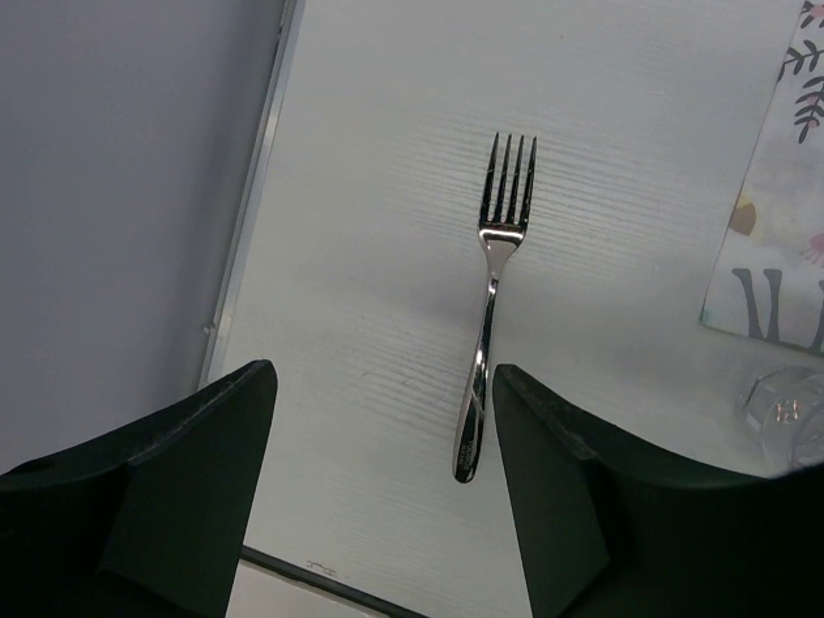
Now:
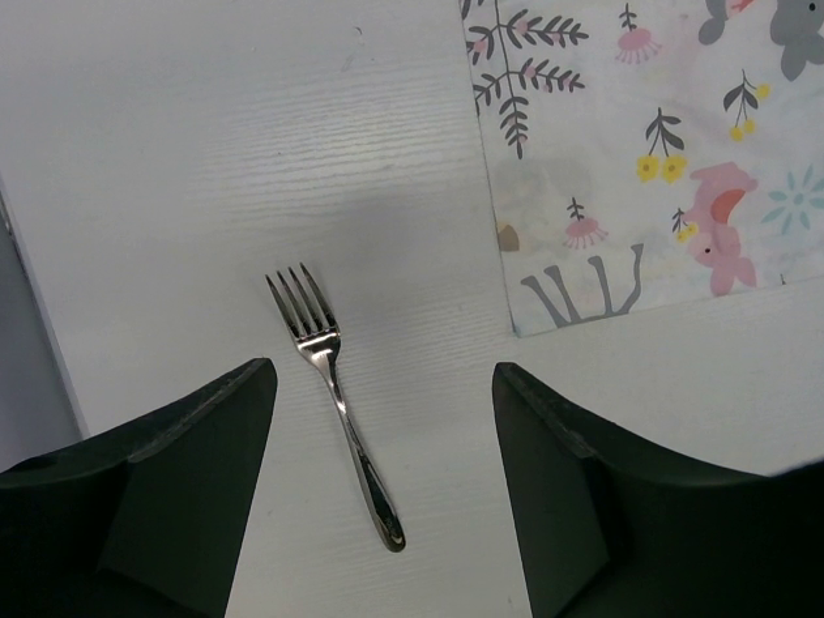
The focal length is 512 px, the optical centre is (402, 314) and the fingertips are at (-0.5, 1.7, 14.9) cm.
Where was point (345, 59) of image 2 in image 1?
out of view
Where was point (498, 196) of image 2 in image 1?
[755, 171]
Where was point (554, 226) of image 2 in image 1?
[800, 229]
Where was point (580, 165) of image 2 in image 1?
out of view
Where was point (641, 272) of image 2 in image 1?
out of view
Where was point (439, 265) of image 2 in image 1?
[657, 213]
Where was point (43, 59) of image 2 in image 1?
out of view
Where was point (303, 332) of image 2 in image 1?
[492, 217]
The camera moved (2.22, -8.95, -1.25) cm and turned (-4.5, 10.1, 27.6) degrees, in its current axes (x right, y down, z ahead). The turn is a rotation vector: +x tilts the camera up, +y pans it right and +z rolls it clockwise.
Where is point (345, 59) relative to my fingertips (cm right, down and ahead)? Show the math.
In image 1: out of view, so can't triangulate
Estimated depth ≈ 25.7 cm
Right of the camera = (x − centre x) × depth ÷ focal length = (345 − 402) × 25.7 ÷ 512 = -2.9 cm
Down from the camera = (y − centre y) × depth ÷ focal length = (59 − 314) × 25.7 ÷ 512 = -12.8 cm
From the fingertips = (right, down, depth) − fingertips = (-2.9, -12.8, 25.7) − (-0.5, 1.7, 14.9) = (-2.4, -14.5, 10.8) cm
Would closing now pinch that exact spot? no
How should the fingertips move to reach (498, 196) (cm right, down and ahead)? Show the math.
In image 1: (755, 171)
Lens distortion: small
Corrected for the turn = (755, 171) rotated by (4.5, -10.1, -27.6) degrees = (542, 21)
Shift in y = 21 − 196 = -175 px
Pixels from centre = 21 − 314 = -293 px
Depth = (focal length × move down − pixels from centre × move ahead) ÷ shift = (512 × (-8.95) − (-293) × (-1.25)) ÷ (-175) = (-4582.4 − 366.25) ÷ (-175) = -4948.65 ÷ (-175) = 28.3 cm
Right of the camera = (x − centre x) × depth ÷ focal length = (498 − 402) × 28.3 ÷ 512 = 5.3 cm
Down from the camera = (y − centre y) × depth ÷ focal length = (196 − 314) × 28.3 ÷ 512 = -6.5 cm
From the fingertips = (right, down, depth) − fingertips = (5.3, -6.5, 28.3) − (-0.5, 1.7, 14.9) = (5.8, -8.2, 13.4) cm
Would closing now pinch that exact spot? no
